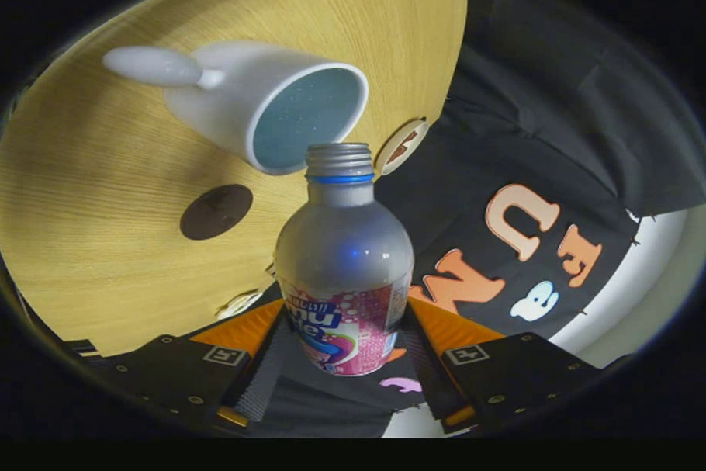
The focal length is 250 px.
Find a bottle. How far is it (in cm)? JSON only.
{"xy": [342, 246], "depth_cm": 9.7}
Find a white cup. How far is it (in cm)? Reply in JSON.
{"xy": [259, 97], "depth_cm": 9.0}
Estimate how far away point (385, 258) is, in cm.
9.9
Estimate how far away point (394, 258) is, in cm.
10.2
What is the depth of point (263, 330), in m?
0.102
